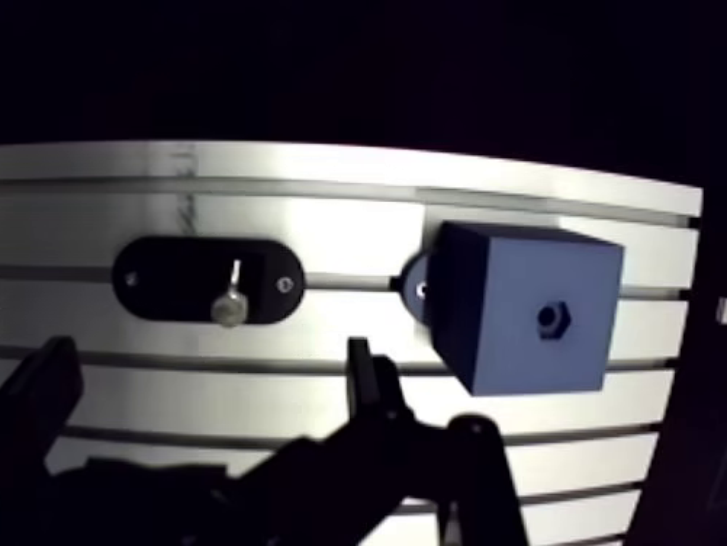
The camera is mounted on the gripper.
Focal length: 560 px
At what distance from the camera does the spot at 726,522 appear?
1.471m
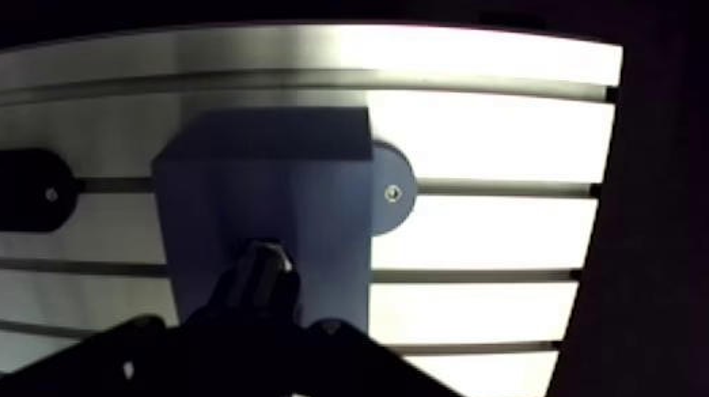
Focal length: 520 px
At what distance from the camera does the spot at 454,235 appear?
0.254m
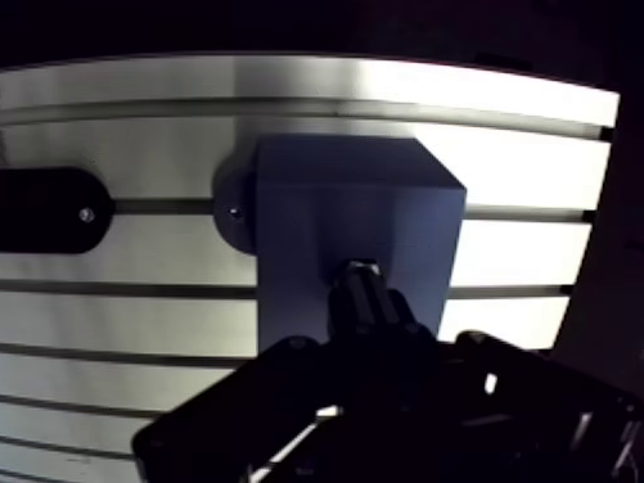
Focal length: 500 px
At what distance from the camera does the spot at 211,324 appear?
0.270m
